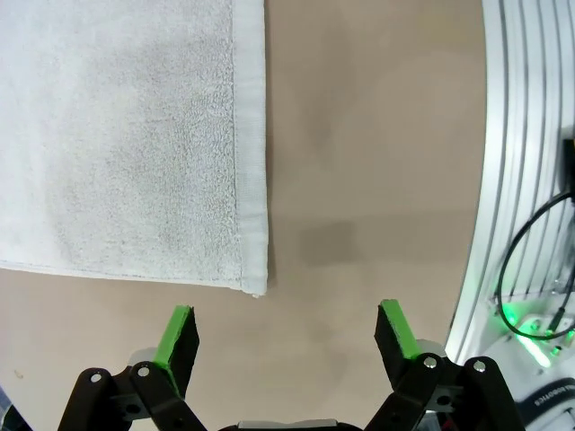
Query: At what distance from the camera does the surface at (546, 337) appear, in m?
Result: 0.322 meters
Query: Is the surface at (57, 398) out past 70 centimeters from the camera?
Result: No
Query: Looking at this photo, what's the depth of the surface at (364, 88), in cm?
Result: 16.4 centimeters
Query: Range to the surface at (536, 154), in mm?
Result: 298 millimeters
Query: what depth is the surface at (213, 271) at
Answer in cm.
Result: 20.9 centimeters
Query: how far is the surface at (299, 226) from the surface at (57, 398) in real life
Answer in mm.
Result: 389 millimeters
